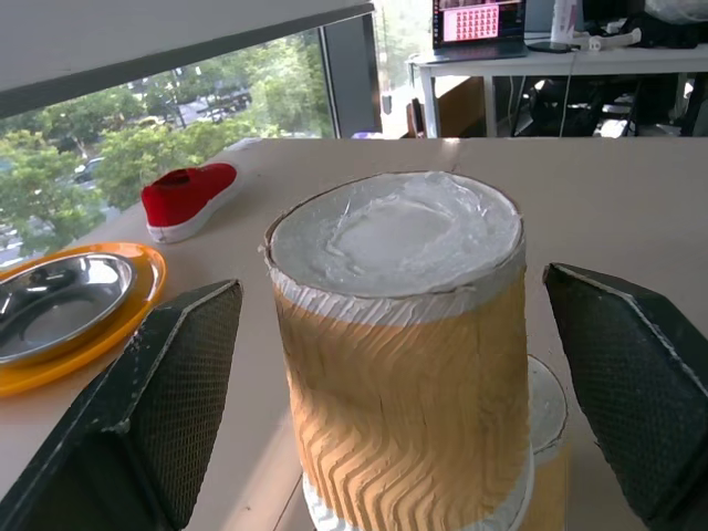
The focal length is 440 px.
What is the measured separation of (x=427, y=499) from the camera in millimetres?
87

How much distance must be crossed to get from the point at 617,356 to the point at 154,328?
7.7 cm

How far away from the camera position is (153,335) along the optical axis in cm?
6.9

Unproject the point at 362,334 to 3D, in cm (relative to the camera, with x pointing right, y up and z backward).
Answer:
(0.1, -1.2, -7.7)

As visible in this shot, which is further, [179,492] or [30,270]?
[30,270]

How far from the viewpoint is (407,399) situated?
0.08 m

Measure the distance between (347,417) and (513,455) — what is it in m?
0.04

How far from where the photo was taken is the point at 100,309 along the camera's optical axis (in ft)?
1.35

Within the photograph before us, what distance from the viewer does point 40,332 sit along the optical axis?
1.291ft

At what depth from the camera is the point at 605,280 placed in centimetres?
8.1

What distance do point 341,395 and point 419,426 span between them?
0.02 meters

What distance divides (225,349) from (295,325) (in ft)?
0.05

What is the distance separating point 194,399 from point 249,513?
0.666 feet

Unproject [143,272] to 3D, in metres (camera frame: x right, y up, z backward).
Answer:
(-0.213, -0.006, -0.436)

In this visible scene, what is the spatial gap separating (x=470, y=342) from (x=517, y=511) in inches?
2.09

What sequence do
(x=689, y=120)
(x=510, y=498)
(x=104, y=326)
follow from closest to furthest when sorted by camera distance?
(x=510, y=498), (x=104, y=326), (x=689, y=120)

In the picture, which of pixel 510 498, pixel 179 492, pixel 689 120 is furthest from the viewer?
pixel 689 120

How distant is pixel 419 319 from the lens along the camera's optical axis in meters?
0.07

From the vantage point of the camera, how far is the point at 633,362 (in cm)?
6.9

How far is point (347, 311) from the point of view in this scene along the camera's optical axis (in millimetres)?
77

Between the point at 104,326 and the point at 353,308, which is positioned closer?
the point at 353,308

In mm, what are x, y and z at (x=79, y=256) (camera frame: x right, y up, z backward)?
(-300, 12, -468)

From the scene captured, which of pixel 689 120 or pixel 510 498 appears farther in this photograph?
pixel 689 120
